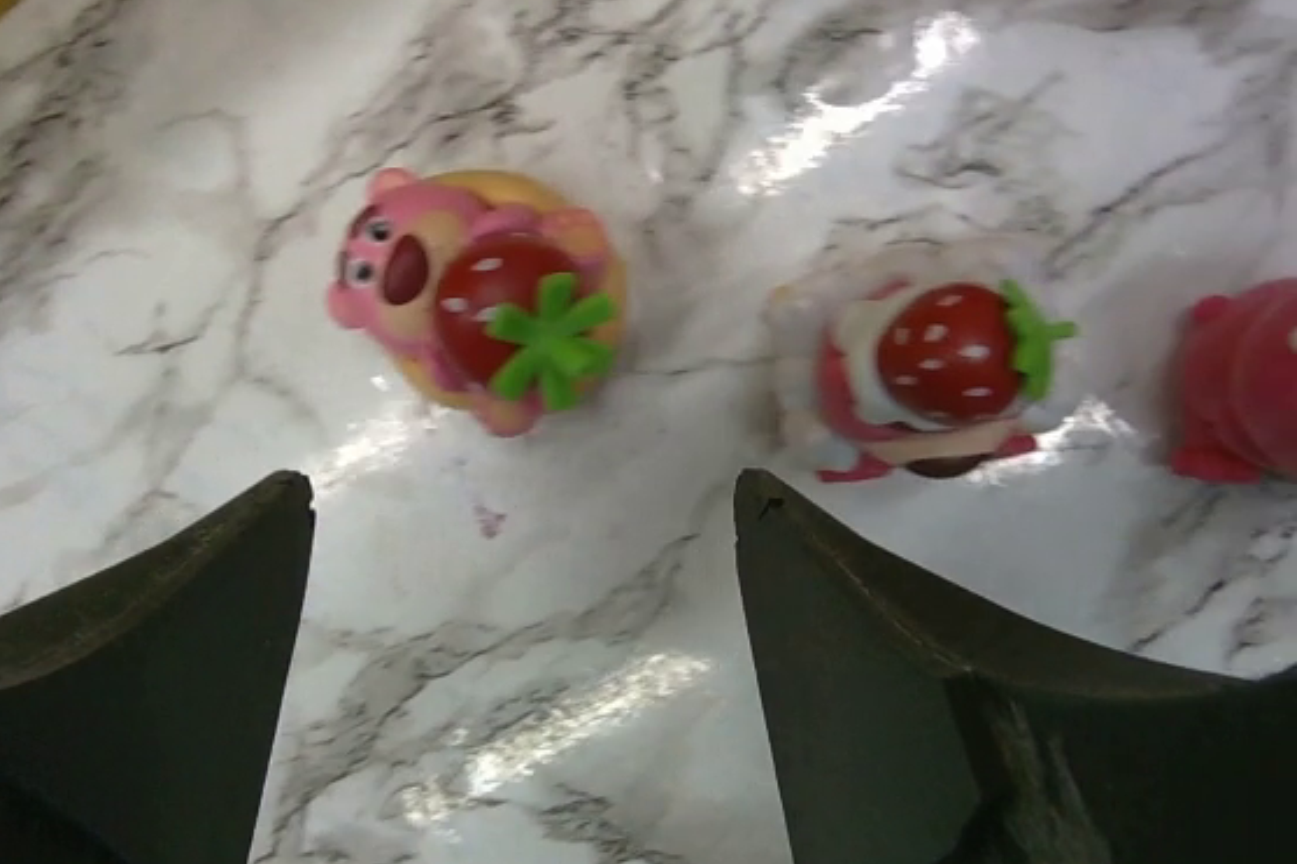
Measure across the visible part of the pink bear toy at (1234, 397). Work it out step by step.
Physical size ≈ 3.4 cm
Endpoints: (1234, 296), (1234, 480)
Size in the image = 480 − 296 = 184 px
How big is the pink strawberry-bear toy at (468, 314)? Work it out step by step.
Physical size ≈ 5.0 cm
Endpoints: (425, 395), (539, 184)
Size in the image = √((539 − 425)² + (395 − 184)²) = 240 px
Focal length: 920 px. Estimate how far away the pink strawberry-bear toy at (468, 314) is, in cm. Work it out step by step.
Distance from the camera = focal length × physical size / size in the image = 920 × 5.0 / 240 = 19.2 cm
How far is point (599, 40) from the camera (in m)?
0.206
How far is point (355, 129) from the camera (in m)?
0.221
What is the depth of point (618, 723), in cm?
21.4
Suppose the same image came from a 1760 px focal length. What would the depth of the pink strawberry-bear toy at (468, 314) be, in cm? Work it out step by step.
Distance from the camera = focal length × physical size / size in the image = 1760 × 5.0 / 240 = 36.7 cm
